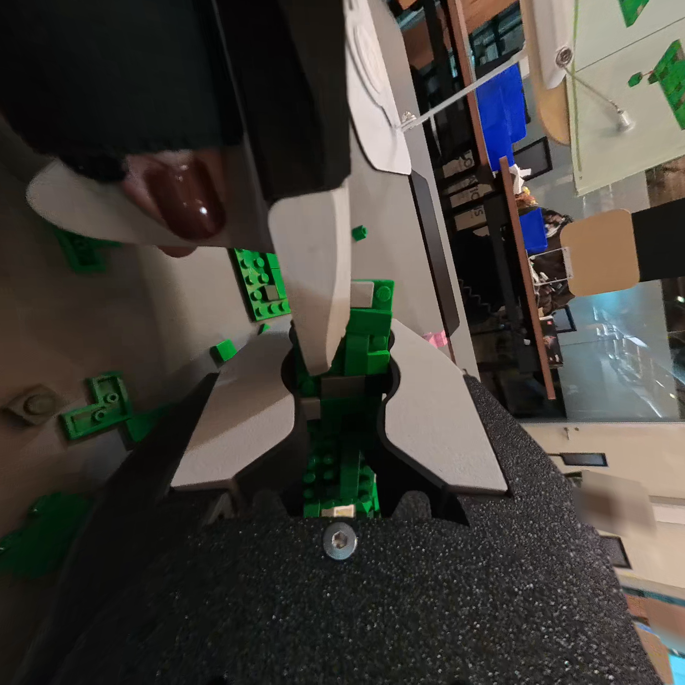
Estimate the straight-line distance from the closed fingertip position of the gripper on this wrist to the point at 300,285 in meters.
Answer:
0.081

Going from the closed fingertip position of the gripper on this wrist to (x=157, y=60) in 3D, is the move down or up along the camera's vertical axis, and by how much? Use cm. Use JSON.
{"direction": "up", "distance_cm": 2.7}

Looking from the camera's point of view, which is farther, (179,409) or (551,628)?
(179,409)

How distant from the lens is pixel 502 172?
1.349 m

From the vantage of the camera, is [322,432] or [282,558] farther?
[322,432]

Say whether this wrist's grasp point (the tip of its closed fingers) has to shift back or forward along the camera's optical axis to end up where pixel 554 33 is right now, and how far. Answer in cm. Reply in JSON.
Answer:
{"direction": "forward", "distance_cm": 8.6}

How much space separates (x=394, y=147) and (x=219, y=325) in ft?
1.147

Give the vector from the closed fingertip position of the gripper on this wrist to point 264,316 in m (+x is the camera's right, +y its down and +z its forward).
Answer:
(-0.039, -0.003, 0.001)

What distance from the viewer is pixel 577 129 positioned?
26.9 cm

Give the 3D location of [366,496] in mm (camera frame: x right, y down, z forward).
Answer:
(10, 64, 120)

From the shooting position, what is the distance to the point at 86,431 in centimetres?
8.3

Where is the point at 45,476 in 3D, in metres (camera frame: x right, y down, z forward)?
(-0.080, 0.036, 0.077)

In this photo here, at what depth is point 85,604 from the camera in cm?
4.5

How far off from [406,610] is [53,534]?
3.46 inches

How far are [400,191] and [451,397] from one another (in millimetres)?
350

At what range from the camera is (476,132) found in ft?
4.405

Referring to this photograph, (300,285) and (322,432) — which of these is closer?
(300,285)

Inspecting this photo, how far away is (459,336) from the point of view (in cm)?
50.1

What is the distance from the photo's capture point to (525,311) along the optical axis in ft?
4.958

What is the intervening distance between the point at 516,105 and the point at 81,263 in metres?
2.060

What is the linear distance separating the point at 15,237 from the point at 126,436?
0.211 ft

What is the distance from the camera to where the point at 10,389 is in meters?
0.074

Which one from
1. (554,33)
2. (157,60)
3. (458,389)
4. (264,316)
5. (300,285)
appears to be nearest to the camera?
(157,60)

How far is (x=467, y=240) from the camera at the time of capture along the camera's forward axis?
5.620ft

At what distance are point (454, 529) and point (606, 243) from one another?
1688mm

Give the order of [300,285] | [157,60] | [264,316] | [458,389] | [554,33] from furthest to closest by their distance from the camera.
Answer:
[554,33]
[264,316]
[458,389]
[300,285]
[157,60]

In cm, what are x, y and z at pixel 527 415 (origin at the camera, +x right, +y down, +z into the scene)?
(238.7, 94.8, 371.5)
